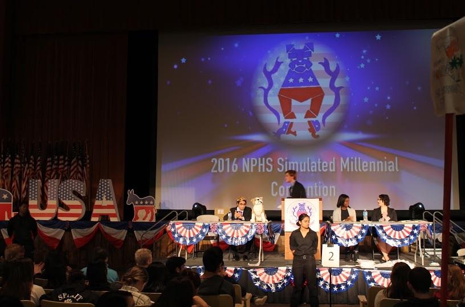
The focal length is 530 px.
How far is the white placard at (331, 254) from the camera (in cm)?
654.3
